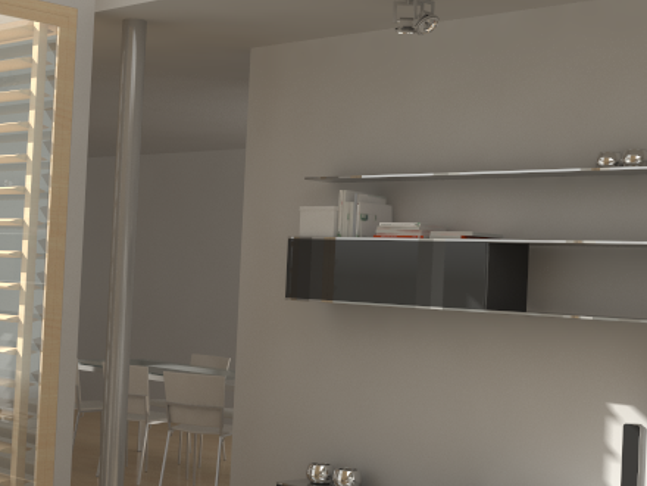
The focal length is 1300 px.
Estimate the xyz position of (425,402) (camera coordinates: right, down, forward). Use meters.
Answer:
(0.48, 0.75, 6.16)

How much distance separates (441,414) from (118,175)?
194cm

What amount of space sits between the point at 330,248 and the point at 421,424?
0.93m

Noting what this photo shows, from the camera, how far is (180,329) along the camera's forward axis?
13.2 metres

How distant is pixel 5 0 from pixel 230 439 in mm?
6442

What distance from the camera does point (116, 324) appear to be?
6352 mm

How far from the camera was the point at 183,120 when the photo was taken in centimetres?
1052

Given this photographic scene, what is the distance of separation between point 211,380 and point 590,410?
3371 mm

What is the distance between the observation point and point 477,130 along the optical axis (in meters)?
6.04

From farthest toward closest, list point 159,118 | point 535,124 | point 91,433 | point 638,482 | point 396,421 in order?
1. point 91,433
2. point 159,118
3. point 396,421
4. point 535,124
5. point 638,482

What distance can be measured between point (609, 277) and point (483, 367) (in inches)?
29.6

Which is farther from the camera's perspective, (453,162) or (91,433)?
(91,433)

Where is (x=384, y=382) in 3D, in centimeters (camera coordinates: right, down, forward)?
(29, 67, 634)

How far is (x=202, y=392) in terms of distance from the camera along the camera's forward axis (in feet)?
27.6

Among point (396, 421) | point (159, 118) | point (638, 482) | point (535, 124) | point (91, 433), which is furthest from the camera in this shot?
point (91, 433)

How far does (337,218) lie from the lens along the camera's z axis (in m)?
6.26

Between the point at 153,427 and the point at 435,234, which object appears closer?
the point at 435,234

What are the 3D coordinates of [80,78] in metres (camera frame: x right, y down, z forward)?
(-1.17, -0.79, 6.22)

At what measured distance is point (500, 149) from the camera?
19.5ft

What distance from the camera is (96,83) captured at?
865 cm

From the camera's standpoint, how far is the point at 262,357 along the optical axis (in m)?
6.92

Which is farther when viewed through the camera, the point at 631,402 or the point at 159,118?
the point at 159,118

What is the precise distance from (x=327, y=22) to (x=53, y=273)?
179 centimetres
